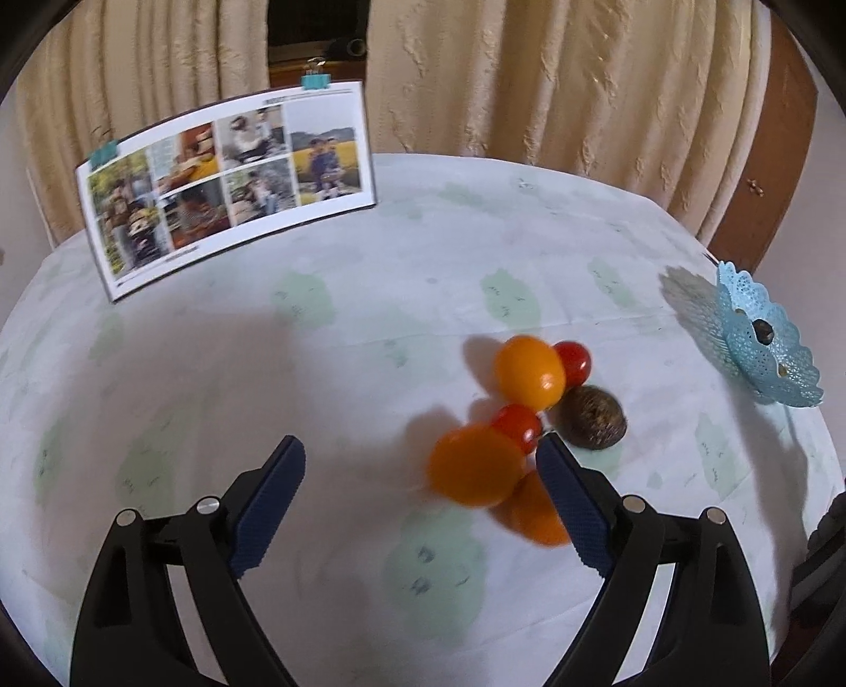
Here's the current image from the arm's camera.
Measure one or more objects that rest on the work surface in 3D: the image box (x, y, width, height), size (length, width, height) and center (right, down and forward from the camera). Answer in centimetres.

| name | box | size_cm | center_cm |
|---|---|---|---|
| orange fruit | [427, 424, 99, 84] | [3.7, 3.2, 3.1] | [2.1, 5.7, 13.4] |
| orange fruit | [494, 335, 72, 77] | [3.7, 3.1, 3.2] | [5.6, 2.1, 16.9] |

